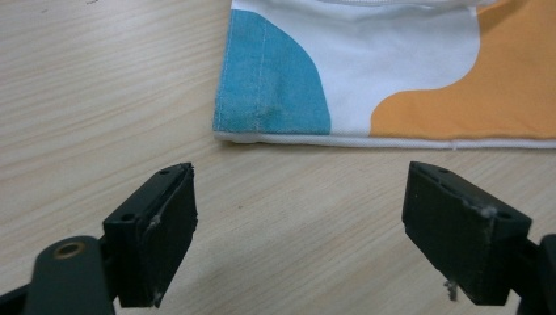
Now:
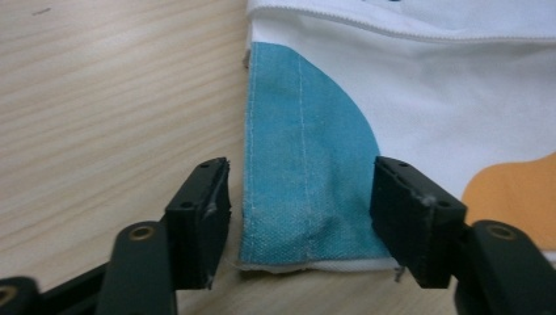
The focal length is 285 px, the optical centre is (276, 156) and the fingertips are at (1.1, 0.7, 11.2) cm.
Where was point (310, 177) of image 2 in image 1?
[262, 85]
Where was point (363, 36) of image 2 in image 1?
[316, 8]
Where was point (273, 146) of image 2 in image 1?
[239, 69]
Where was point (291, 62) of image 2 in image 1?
[259, 23]
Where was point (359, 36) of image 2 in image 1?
[313, 8]
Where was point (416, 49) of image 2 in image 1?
[355, 16]
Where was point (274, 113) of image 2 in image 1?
[243, 52]
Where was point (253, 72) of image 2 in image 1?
[230, 27]
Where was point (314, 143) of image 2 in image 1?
[268, 69]
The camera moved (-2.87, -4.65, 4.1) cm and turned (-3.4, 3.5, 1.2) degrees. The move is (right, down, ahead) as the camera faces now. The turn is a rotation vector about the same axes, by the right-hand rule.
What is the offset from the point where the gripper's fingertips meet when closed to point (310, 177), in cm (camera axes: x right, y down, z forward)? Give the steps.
In image 1: (262, 85)
Lens distortion: small
Corrected for the turn = (262, 85) rotated by (3.4, -3.5, -1.2) degrees = (242, 67)
Shift in y = 67 − 177 = -110 px
Pixels from centre = 67 − 156 = -89 px
Depth = (focal length × move down − pixels from centre × move ahead) ÷ shift = (285 × (-4.65) − (-89) × 4.1) ÷ (-110) = (-1325.25 − (-364.9)) ÷ (-110) = -960.35 ÷ (-110) = 8.7 cm
Right of the camera = (x − centre x) × depth ÷ focal length = (310 − 276) × 8.7 ÷ 285 = 1.0 cm
Down from the camera = (y − centre y) × depth ÷ focal length = (177 − 156) × 8.7 ÷ 285 = 0.6 cm
From the fingertips = (right, down, depth) − fingertips = (1.0, 0.6, 8.7) − (1.1, 0.7, 11.2) = (-0.1, -0.1, -2.5) cm
Between the fingers? yes
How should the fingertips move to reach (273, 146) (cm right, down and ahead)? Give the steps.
In image 1: (239, 69)
Lens distortion: small
Corrected for the turn = (239, 69) rotated by (3.4, -3.5, -1.2) degrees = (218, 50)
Shift in y = 50 − 146 = -96 px
Pixels from centre = 50 − 156 = -106 px
Depth = (focal length × move down − pixels from centre × move ahead) ÷ shift = (285 × (-4.65) − (-106) × 4.1) ÷ (-96) = (-1325.25 − (-434.6)) ÷ (-96) = -890.65 ÷ (-96) = 9.3 cm
Right of the camera = (x − centre x) × depth ÷ focal length = (273 − 276) × 9.3 ÷ 285 = -0.1 cm
Down from the camera = (y − centre y) × depth ÷ focal length = (146 − 156) × 9.3 ÷ 285 = -0.3 cm
From the fingertips = (right, down, depth) − fingertips = (-0.1, -0.3, 9.3) − (1.1, 0.7, 11.2) = (-1.2, -1.0, -1.9) cm
Between the fingers? maybe
